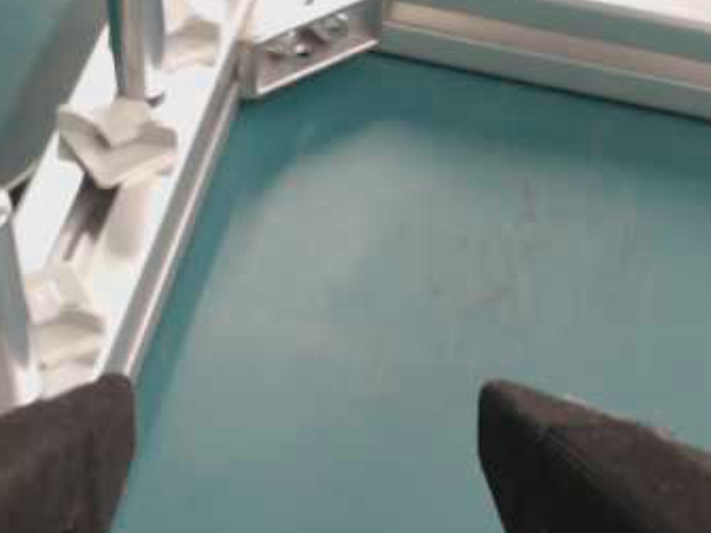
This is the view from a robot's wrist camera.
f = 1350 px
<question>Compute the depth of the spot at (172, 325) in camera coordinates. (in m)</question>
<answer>That's 0.271 meters.</answer>
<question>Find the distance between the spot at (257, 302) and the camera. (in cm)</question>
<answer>Maybe 27.7 centimeters.</answer>
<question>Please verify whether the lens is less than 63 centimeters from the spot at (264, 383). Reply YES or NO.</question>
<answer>YES</answer>
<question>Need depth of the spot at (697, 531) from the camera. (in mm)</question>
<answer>Somewhere near 104 millimeters.</answer>
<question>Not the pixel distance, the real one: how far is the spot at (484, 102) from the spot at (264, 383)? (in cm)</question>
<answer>roughly 9.3 centimeters</answer>
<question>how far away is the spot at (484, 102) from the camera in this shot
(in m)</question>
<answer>That's 0.318 meters.</answer>
